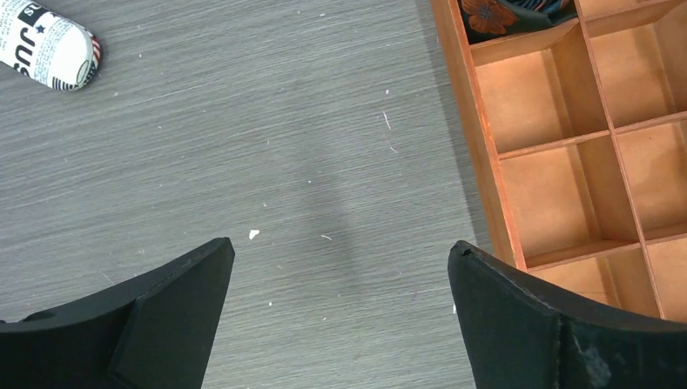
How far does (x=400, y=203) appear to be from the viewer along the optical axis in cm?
32.4

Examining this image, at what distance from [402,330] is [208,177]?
8.54 inches

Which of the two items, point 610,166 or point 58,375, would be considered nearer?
point 58,375

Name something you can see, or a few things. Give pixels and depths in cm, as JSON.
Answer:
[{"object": "grey table", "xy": [328, 208], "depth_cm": 32.9}]

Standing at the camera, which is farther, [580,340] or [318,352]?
[318,352]

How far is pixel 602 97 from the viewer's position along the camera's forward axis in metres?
0.27

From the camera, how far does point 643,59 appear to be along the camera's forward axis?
0.31 meters

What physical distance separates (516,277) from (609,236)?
250 millimetres

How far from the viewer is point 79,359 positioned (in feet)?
0.21

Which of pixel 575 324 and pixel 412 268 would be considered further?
pixel 412 268

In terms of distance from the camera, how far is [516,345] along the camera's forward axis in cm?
9.2

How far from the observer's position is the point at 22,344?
0.05 metres

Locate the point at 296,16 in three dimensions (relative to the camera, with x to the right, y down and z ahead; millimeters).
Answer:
(-42, -160, 340)

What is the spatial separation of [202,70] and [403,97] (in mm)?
184

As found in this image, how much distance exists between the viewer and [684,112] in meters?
0.26

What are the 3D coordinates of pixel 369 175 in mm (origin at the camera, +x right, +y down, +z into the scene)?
(23, -16, 327)

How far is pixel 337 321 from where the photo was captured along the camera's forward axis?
323 mm

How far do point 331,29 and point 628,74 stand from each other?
25.3 centimetres
